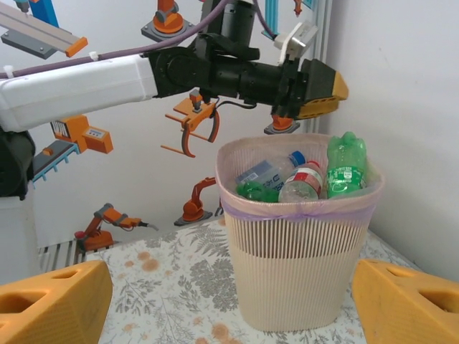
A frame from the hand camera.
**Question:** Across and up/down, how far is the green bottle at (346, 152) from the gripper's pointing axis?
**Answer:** Right by 7.4 in, then down by 4.0 in.

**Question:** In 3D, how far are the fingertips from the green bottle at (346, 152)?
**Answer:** ~16.2 in.

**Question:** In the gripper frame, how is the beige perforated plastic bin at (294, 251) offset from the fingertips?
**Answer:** Right by 3.6 in, then down by 8.2 in, then forward by 9.6 in.

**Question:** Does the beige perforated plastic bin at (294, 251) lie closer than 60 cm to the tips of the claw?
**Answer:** Yes.

